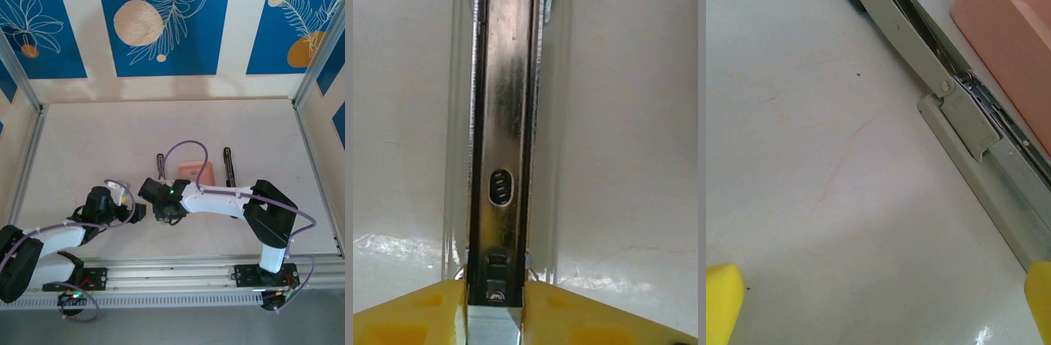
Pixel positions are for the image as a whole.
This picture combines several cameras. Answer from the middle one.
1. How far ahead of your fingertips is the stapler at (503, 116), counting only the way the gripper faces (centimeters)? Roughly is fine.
Roughly 2 cm
